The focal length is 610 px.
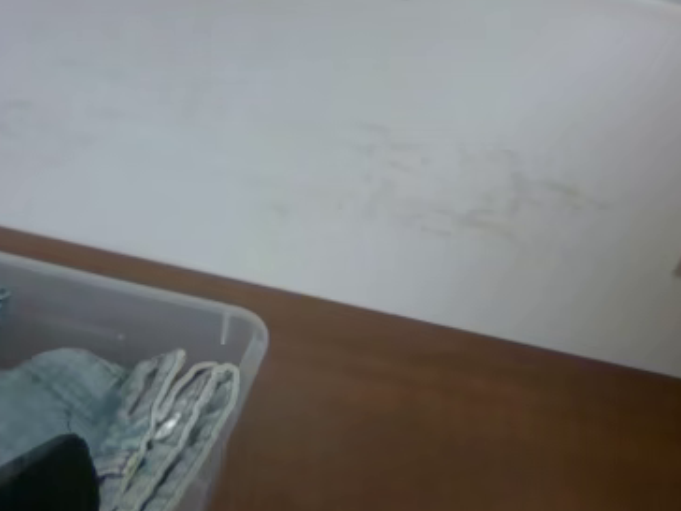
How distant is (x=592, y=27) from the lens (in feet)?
1.651

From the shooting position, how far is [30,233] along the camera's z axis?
689mm

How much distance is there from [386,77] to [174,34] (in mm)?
197

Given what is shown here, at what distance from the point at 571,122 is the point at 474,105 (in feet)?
0.301

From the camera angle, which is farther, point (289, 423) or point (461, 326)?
point (461, 326)

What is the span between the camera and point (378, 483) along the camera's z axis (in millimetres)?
478

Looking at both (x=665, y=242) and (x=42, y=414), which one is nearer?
(x=42, y=414)

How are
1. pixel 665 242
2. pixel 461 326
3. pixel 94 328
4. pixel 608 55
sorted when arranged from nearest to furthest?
pixel 94 328, pixel 608 55, pixel 665 242, pixel 461 326

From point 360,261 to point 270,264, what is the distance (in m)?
0.100

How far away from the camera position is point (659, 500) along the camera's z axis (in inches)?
20.12

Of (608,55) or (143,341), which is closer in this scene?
(143,341)

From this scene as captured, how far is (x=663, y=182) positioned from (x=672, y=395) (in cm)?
24.5

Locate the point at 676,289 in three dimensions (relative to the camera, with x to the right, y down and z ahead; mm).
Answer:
(355, 36, 615)

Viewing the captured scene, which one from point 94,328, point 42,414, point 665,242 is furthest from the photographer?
point 665,242

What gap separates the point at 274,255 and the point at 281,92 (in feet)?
0.588

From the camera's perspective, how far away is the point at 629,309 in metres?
0.635

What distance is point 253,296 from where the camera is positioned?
66.1 centimetres

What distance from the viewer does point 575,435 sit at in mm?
564

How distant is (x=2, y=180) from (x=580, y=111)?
1.952 ft

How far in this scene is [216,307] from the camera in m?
0.409

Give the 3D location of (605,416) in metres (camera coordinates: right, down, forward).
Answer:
(0.266, 0.162, 0.592)

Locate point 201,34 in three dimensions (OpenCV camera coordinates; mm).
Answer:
(-125, -201, 558)

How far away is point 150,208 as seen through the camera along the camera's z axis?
2.164 feet
